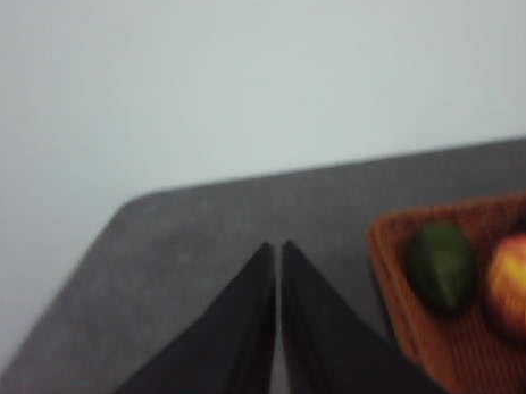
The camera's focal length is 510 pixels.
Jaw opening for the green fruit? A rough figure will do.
54 mm

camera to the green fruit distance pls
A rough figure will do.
400 mm

